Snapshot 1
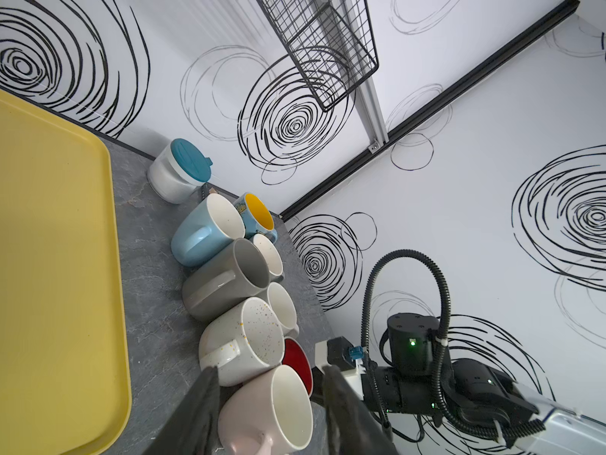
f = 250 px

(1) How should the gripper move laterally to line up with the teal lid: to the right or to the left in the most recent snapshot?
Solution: left
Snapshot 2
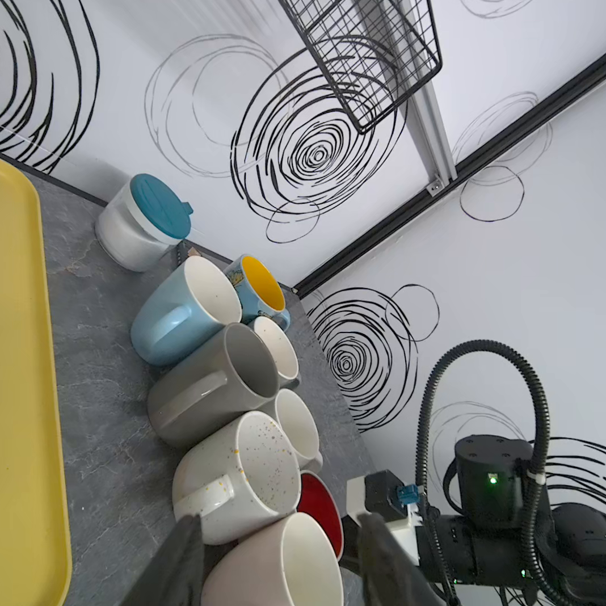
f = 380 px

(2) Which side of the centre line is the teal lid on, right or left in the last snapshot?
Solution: left
